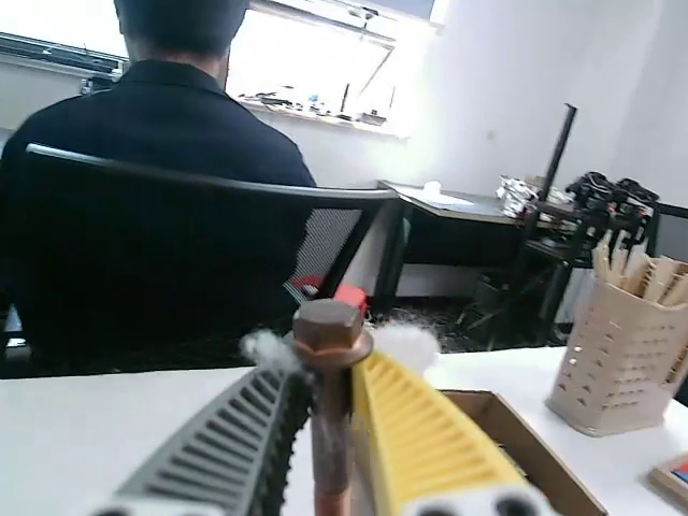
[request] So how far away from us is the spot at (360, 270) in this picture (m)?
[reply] around 2.346 m
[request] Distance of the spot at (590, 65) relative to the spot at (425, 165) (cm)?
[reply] around 98.5 cm
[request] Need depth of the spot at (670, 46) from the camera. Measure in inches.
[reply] around 97.2 in
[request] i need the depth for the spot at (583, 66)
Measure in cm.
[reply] around 242.7 cm
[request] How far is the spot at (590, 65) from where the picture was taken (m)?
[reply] around 2.435 m
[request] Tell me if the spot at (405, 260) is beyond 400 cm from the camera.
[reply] no
